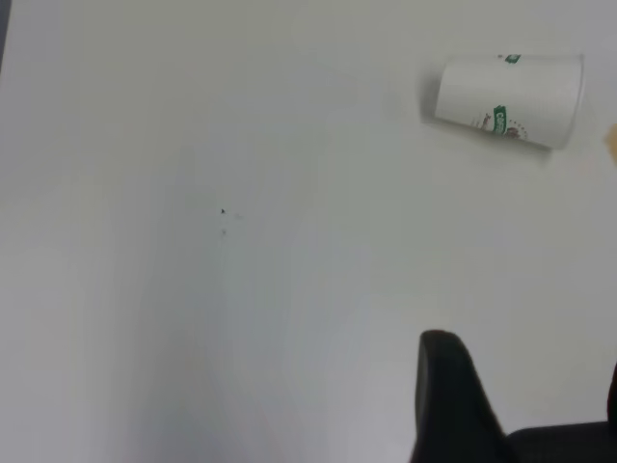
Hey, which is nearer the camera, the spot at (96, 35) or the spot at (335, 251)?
The spot at (335, 251)
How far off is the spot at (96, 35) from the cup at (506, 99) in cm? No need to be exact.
About 42 cm
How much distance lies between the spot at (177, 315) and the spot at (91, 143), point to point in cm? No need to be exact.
About 20 cm
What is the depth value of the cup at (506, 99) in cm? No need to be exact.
About 52 cm
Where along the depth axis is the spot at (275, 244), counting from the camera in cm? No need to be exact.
About 53 cm
